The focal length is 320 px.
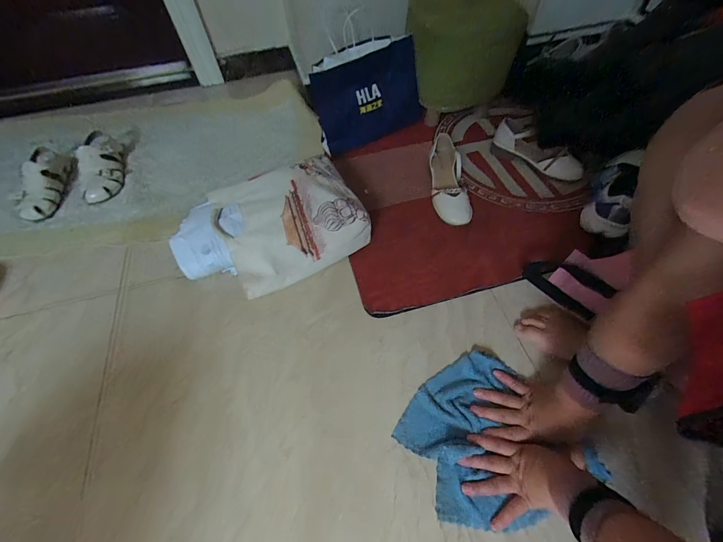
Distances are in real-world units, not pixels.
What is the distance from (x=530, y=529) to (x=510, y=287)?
0.405 metres

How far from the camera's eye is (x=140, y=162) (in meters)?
0.916

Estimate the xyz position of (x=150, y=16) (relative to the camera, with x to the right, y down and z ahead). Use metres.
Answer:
(-0.670, -0.808, 1.005)

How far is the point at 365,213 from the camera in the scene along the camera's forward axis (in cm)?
67.4

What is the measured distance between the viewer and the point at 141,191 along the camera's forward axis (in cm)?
85.2

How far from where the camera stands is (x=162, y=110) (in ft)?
3.494

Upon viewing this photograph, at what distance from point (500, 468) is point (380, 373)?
0.772 feet

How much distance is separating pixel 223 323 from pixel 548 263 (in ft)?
2.268

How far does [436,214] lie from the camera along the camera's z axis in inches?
29.40

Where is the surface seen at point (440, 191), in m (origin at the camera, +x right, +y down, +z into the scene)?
(0.187, -0.188, 0.750)

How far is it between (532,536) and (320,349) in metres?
0.435

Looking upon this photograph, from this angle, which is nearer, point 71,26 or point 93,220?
point 93,220

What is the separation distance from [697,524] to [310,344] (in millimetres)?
633

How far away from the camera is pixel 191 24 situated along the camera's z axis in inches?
39.84

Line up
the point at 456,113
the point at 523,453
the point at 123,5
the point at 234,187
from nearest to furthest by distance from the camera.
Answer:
the point at 523,453 → the point at 234,187 → the point at 456,113 → the point at 123,5

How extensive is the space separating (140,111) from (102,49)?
1.023ft

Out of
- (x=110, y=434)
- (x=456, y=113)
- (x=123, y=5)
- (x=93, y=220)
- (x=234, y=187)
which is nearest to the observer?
(x=110, y=434)

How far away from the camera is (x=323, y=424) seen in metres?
0.546

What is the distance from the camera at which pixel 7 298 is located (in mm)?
706

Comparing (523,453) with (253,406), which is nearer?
(523,453)

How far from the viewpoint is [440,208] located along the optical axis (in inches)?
29.38

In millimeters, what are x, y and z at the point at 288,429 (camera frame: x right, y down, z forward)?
(-126, 272, 542)

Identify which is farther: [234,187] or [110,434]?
[234,187]
